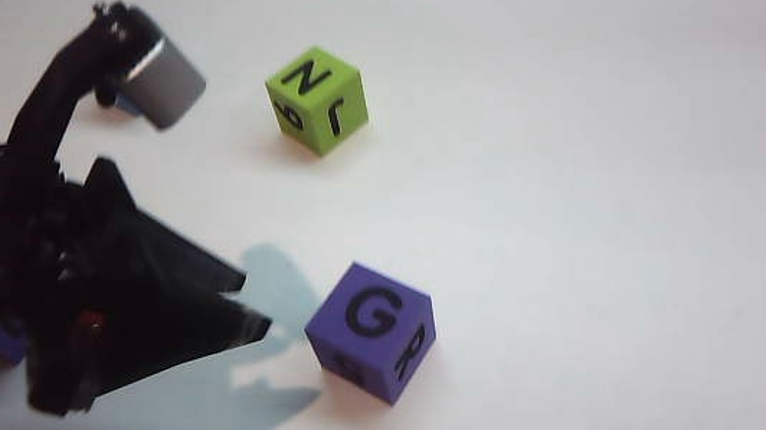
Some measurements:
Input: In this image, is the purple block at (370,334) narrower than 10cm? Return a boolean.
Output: true
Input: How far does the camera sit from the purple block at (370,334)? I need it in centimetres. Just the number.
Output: 34.4
